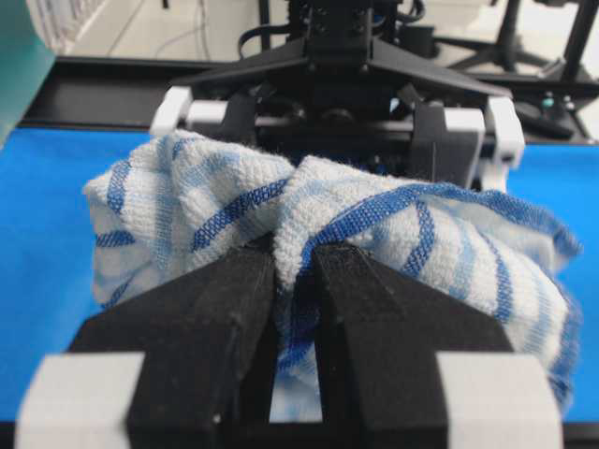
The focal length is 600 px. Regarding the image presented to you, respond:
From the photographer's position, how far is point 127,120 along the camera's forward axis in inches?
29.01

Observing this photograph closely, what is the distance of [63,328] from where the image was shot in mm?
96

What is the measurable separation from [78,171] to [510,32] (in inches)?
80.17

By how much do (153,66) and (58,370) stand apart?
814 millimetres

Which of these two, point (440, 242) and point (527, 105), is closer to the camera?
point (440, 242)

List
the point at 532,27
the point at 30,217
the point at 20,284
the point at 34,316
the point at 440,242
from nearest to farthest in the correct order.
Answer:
the point at 34,316 → the point at 440,242 → the point at 20,284 → the point at 30,217 → the point at 532,27

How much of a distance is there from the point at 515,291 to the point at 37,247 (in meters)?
0.514

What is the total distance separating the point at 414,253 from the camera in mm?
123

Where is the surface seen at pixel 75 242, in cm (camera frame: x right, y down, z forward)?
(-19.8, 2.1, 55.2)

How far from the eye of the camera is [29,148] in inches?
26.63

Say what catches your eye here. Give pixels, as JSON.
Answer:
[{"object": "fabric", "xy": [374, 225]}]

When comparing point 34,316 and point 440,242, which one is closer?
point 34,316

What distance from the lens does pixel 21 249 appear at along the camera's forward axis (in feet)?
1.782

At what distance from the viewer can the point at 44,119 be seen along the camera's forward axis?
73.2 cm

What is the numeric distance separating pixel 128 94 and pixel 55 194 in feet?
0.761

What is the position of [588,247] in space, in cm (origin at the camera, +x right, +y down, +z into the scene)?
(27.9, 2.5, 55.4)

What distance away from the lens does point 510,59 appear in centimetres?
224.1

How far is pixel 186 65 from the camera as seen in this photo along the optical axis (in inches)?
32.67
